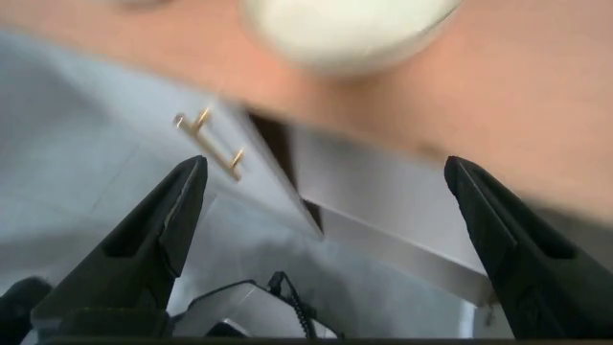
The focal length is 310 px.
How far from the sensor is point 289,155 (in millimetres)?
603

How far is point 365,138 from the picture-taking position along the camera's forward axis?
181 mm

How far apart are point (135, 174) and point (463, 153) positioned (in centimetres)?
76.5

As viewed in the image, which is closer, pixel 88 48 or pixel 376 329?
pixel 88 48

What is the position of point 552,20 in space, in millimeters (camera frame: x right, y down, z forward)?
(156, -95, 197)

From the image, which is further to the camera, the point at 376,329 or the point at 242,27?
the point at 376,329

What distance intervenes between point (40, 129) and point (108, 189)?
0.630 feet

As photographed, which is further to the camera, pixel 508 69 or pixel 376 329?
pixel 376 329

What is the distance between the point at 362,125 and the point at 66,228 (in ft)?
2.37

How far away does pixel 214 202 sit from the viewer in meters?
1.06

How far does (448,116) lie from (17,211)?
2.364ft

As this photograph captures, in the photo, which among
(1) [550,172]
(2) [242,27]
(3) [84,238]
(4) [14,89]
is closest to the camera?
(1) [550,172]

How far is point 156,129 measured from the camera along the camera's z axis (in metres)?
0.54

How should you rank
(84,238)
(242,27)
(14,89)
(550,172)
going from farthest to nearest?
1. (84,238)
2. (14,89)
3. (242,27)
4. (550,172)

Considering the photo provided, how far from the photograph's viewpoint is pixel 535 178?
0.15 metres

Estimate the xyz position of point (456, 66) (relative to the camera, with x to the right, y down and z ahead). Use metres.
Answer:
(0.093, -0.064, 0.191)

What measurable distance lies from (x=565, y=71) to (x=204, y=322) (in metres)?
0.74

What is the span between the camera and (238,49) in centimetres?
23.0

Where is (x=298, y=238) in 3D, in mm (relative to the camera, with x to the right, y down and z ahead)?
(-19, 204, 951)

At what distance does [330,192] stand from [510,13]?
1.276 ft

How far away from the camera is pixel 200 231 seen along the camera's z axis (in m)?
1.03

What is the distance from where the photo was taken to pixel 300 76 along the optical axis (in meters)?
0.21

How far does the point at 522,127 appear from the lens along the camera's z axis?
0.546ft
